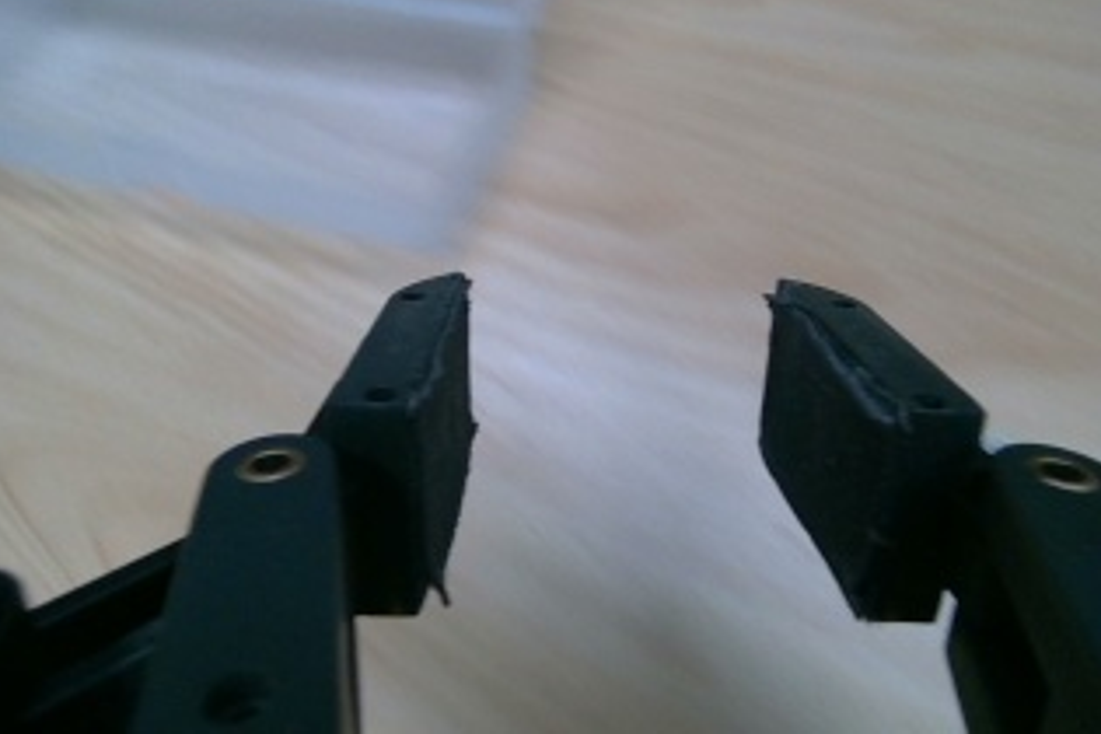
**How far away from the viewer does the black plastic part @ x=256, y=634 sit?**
6.1 cm

